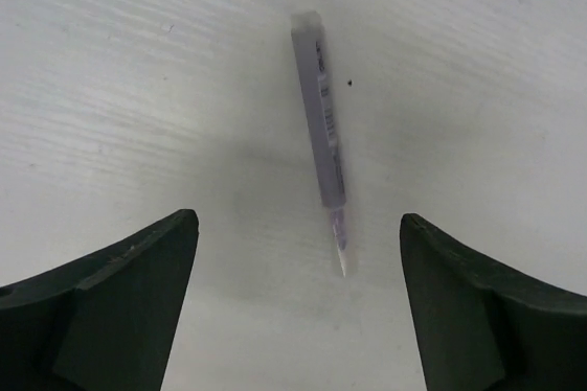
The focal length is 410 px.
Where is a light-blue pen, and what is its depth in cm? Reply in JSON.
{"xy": [308, 32], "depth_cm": 15.1}
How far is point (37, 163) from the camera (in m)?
0.168
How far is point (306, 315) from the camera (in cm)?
21.7
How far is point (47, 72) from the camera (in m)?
0.152
